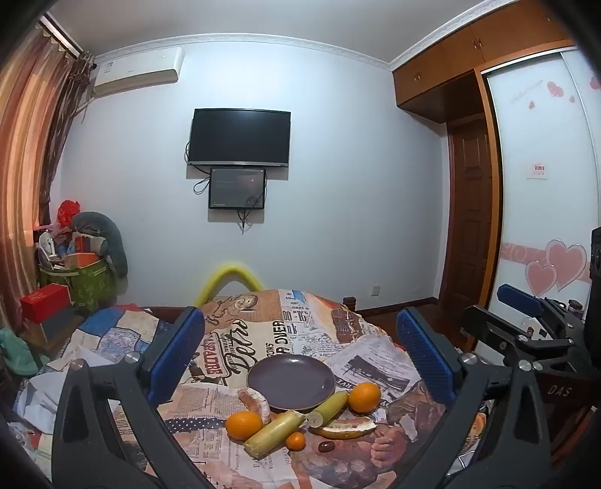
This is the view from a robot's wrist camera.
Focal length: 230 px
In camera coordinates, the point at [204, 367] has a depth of 46.9 centimeters.
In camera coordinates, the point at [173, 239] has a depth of 153.1 centimeters.
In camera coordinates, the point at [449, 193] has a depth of 207.5 centimeters.
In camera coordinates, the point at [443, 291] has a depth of 214.8 centimeters.
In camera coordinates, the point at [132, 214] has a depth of 140.8 centimeters.
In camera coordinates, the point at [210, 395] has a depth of 36.9 centimeters.
